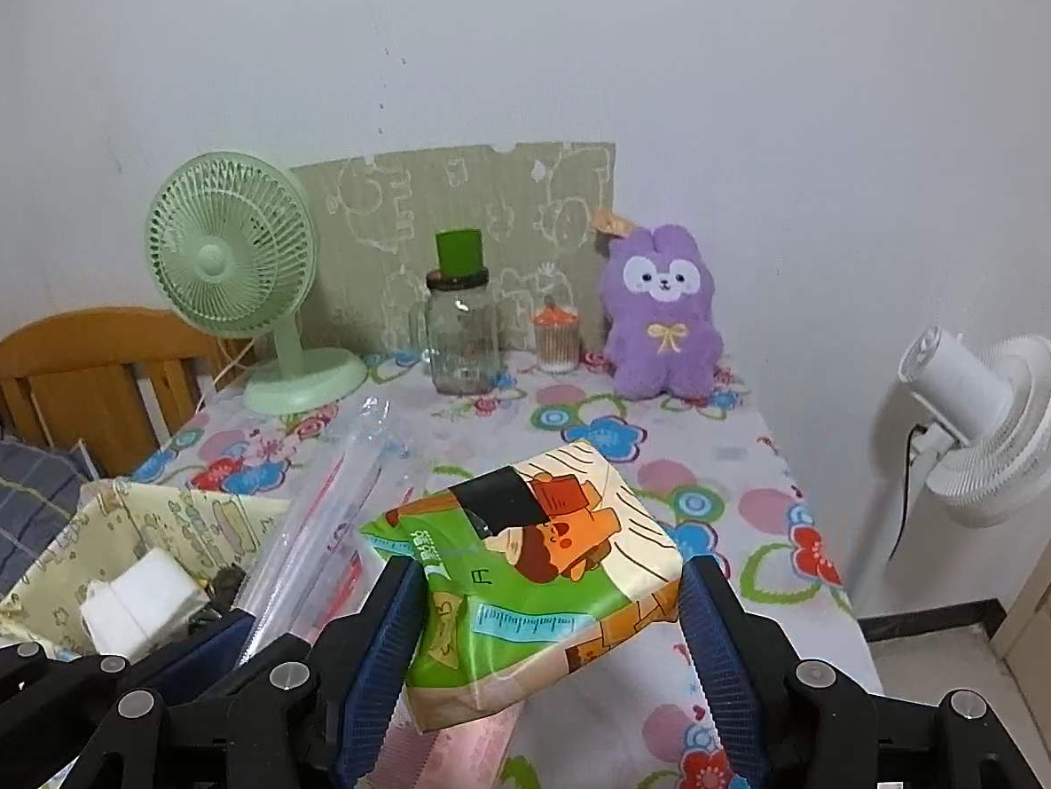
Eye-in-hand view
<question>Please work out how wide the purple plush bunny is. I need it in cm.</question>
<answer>Approximately 12.8 cm.</answer>
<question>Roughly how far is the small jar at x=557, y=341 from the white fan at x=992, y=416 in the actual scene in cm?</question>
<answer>Approximately 58.5 cm.</answer>
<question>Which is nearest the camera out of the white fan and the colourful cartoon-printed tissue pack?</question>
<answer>The colourful cartoon-printed tissue pack.</answer>
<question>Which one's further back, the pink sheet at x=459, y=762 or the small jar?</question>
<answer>The small jar.</answer>
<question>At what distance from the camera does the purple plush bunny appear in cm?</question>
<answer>Approximately 59.1 cm.</answer>
